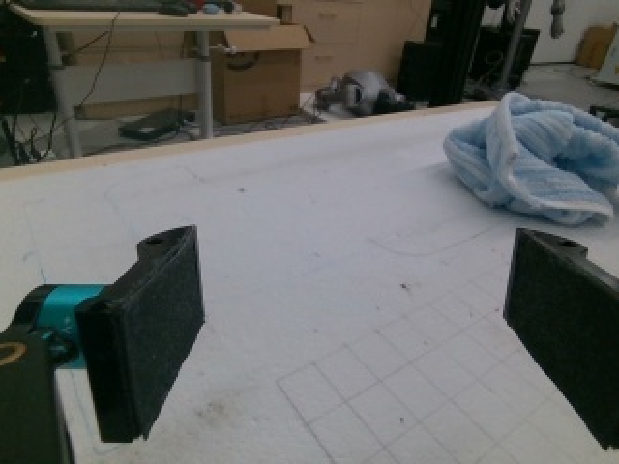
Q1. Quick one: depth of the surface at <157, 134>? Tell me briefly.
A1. Estimated at 2.14 metres.

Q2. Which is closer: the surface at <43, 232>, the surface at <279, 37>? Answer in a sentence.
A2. The surface at <43, 232> sits closer.

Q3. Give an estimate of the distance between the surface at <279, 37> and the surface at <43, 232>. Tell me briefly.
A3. Approximately 2.27 metres.

